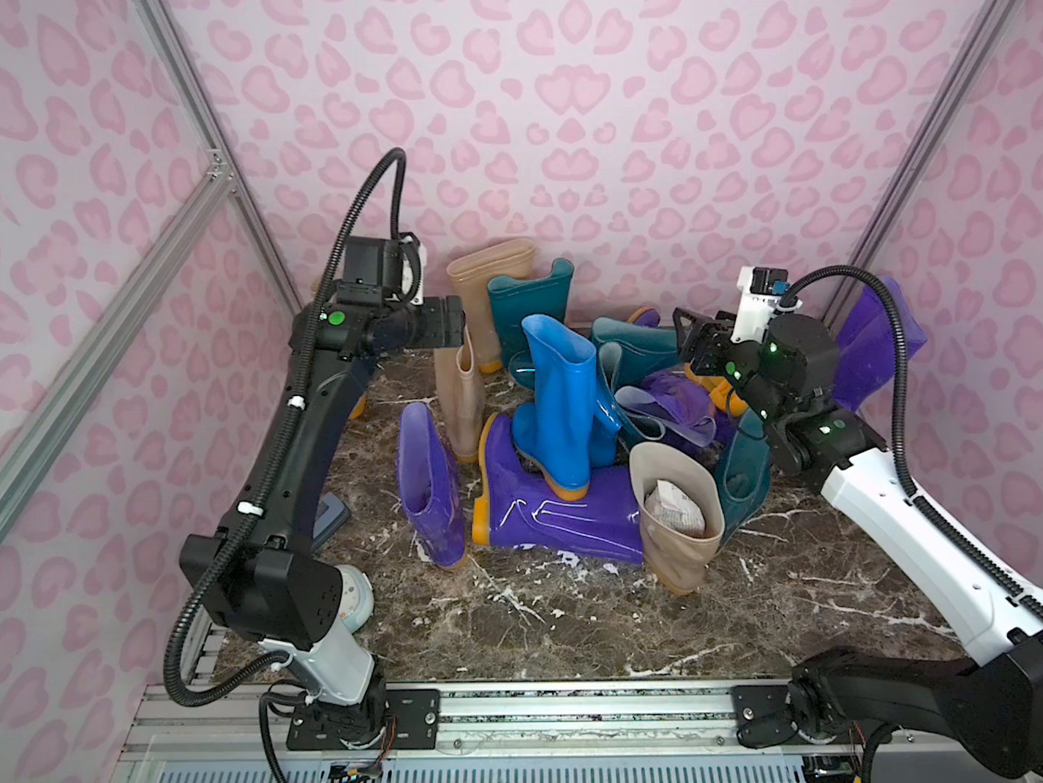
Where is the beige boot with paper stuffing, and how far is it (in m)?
(679, 490), 0.747 m
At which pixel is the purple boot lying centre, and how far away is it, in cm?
(514, 508), 87.7 cm
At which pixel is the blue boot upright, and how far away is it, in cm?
(567, 430), 81.0 cm
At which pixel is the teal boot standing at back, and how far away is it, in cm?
(513, 299), 94.2 cm
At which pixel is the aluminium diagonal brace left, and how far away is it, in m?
(4, 484), 0.548 m
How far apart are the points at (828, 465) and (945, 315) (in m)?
0.612
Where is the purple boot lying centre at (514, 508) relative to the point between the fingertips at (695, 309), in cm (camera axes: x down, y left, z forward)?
30.3, 25.3, 12.9
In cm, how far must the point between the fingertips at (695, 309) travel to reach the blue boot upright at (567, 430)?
25.1
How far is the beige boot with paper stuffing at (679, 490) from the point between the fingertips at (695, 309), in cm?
24.8
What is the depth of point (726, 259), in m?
1.144
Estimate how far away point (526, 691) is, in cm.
78.4
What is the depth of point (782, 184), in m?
1.014
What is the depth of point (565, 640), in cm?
81.8
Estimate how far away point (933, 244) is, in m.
0.951
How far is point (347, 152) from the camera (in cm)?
96.3
